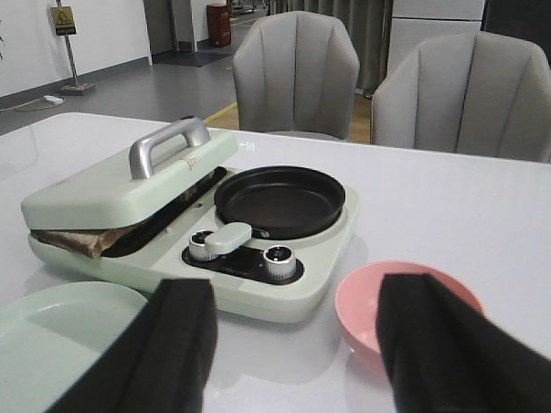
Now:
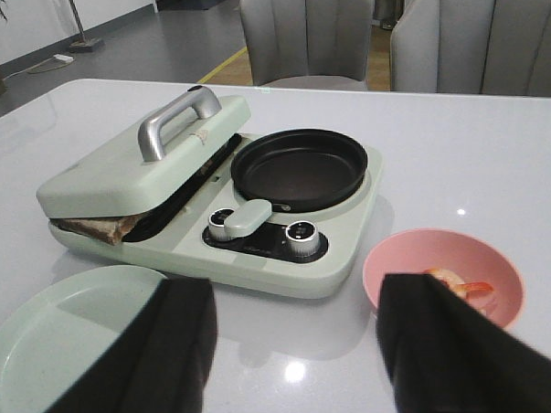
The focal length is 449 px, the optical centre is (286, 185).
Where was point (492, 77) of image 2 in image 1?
[465, 142]
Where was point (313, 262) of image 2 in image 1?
[288, 285]
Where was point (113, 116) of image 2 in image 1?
[101, 147]
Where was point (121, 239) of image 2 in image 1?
[100, 253]
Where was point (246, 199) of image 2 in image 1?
[227, 223]
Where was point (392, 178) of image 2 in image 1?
[368, 220]
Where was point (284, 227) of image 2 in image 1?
[262, 251]
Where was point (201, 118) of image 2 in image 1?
[190, 146]
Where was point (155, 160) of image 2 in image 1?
[143, 178]
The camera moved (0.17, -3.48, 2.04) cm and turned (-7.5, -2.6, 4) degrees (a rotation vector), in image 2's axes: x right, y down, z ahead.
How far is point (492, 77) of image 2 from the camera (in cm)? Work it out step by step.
Match in image 1: (465, 142)
Lens distortion: small
Corrected for the turn = (465, 142) rotated by (7.5, 2.6, -4) degrees = (488, 66)
Disparity in y = 66 - 77 = -11 px
Pixels from centre = 66 - 185 = -119 px
Depth = (focal length * move down - pixels from centre * move ahead) / disparity = (449 * (-3.48) - (-119) * 2.04) / (-11) = (-1562.52 - (-242.76)) / (-11) = -1319.76 / (-11) = 120.0 cm
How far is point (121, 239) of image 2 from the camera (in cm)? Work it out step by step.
Match in image 1: (100, 253)
Lens distortion: small
Corrected for the turn = (100, 253) rotated by (7.5, 2.6, -4) degrees = (129, 205)
Disparity in y = 205 - 239 = -34 px
Pixels from centre = 205 - 185 = 20 px
Depth = (focal length * move down - pixels from centre * move ahead) / disparity = (449 * (-3.48) - 20 * 2.04) / (-34) = (-1562.52 - 40.8) / (-34) = -1603.32 / (-34) = 47.2 cm
